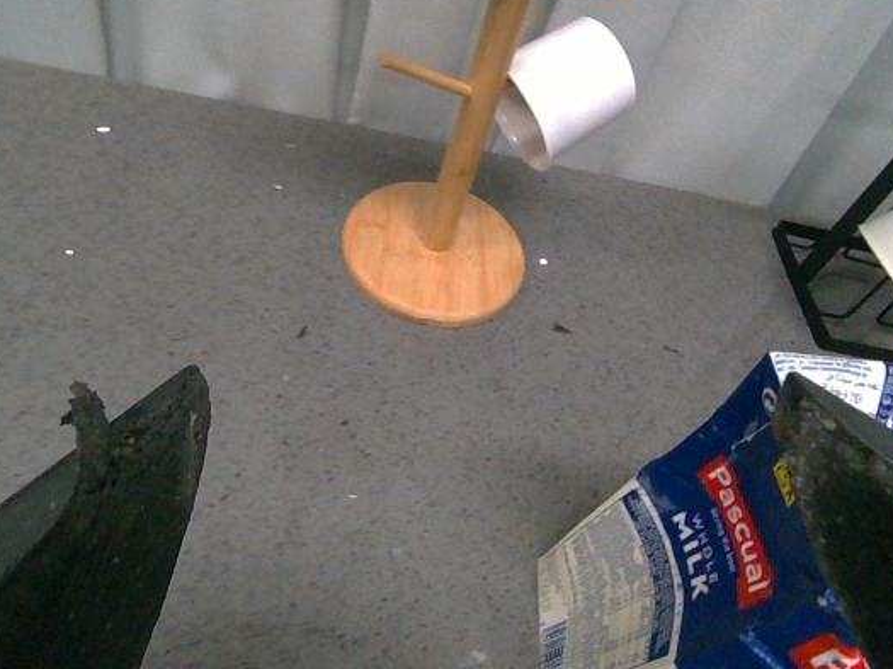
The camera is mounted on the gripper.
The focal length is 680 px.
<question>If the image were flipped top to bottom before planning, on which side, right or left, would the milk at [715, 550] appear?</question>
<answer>right</answer>
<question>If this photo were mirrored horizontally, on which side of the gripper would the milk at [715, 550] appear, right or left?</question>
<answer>left</answer>
